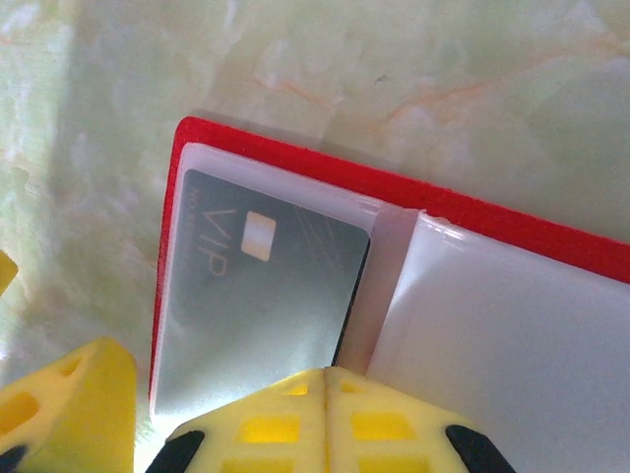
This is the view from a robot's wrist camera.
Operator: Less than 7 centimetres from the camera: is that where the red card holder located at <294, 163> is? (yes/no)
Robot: no
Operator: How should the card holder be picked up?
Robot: Grip it gently by its edge so the clear sleeves don't bend or tear.
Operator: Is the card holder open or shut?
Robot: Open
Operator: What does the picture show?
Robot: A card holder with clear sleeves and a grey VIP card lies on a marbled surface, with yellow gripper fingers in front.
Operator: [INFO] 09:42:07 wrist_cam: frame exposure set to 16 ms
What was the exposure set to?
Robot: 16 ms
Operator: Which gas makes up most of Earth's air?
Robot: Nitrogen
